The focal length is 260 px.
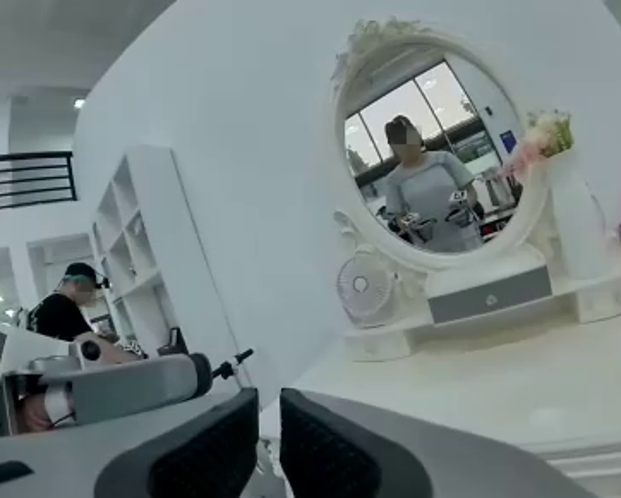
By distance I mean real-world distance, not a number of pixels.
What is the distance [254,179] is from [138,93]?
1.34 metres

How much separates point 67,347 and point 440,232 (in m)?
0.78

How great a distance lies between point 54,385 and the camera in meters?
0.10

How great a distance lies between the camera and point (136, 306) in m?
1.44

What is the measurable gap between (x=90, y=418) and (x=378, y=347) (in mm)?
643

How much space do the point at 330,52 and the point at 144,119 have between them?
1349 millimetres

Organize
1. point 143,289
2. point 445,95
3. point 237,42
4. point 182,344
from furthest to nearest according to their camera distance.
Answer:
point 182,344
point 143,289
point 237,42
point 445,95

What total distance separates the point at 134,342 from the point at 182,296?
0.83 m

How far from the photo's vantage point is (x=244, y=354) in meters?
1.03

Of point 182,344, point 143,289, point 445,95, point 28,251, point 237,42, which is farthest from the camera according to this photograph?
point 28,251

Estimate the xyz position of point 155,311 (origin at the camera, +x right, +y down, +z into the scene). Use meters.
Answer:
(-1.052, 0.429, 1.542)

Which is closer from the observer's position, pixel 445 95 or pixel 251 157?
pixel 445 95

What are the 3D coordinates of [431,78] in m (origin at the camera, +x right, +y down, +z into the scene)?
(0.343, -0.463, 0.635)

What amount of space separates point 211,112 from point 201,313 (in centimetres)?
94.6

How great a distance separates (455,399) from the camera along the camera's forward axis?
1.339ft

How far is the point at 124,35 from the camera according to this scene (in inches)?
116.53

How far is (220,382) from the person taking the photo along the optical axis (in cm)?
97.7

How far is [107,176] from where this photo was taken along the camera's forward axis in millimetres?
1881

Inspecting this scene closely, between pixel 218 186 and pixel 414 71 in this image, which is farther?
pixel 218 186

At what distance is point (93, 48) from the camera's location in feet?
9.06

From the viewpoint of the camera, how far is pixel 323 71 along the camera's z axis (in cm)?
77.1

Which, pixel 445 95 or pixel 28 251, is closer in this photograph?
pixel 445 95

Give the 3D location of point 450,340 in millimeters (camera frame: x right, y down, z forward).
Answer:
(360, 225, 617)
